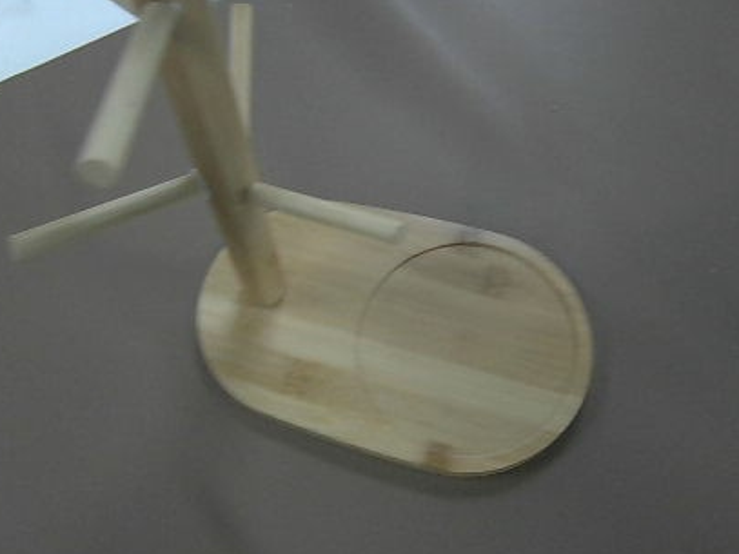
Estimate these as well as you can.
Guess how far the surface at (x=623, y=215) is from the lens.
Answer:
~49.8 centimeters
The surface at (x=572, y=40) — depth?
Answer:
~55.3 centimeters
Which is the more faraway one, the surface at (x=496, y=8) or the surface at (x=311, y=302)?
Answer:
the surface at (x=496, y=8)
